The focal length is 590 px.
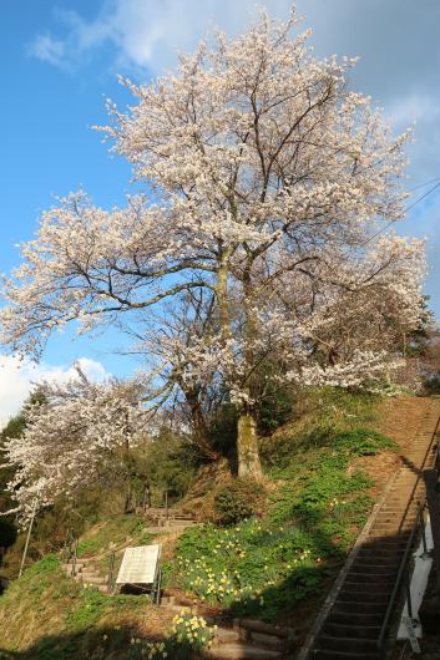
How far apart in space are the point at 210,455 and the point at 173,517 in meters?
3.52

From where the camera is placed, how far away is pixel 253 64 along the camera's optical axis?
17908mm

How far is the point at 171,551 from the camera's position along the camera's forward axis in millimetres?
14861

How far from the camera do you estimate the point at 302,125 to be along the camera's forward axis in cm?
1973

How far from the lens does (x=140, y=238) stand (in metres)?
17.1

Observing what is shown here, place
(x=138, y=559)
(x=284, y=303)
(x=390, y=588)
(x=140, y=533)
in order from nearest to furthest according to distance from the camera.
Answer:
(x=390, y=588) → (x=138, y=559) → (x=140, y=533) → (x=284, y=303)

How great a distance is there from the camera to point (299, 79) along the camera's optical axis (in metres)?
17.9

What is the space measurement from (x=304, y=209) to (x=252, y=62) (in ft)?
15.6

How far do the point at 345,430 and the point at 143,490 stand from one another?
34.5 feet

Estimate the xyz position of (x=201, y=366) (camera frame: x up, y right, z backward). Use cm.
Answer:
(-99, -50, -1575)

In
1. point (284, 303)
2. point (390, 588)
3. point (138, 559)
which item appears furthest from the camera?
point (284, 303)

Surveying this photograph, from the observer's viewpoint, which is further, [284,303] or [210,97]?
[284,303]

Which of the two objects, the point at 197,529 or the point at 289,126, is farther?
the point at 289,126

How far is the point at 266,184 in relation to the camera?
1855 cm

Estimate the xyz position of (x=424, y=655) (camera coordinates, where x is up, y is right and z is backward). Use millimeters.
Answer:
(-4150, 2603, -7333)

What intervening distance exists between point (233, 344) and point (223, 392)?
767 cm

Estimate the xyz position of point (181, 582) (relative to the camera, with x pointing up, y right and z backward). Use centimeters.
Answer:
(-566, -87, -1303)

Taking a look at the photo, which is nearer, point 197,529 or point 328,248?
point 197,529

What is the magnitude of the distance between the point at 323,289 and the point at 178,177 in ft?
29.1

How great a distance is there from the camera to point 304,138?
773 inches

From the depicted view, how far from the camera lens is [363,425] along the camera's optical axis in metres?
19.4

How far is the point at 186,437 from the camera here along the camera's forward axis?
23.7 m

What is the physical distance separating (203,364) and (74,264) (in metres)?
4.44
